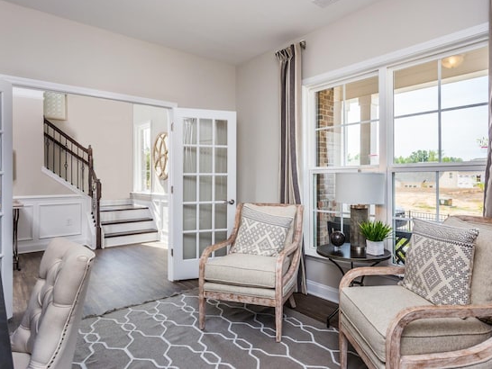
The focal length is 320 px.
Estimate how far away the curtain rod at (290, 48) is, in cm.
333.8
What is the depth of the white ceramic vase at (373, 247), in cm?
246.5
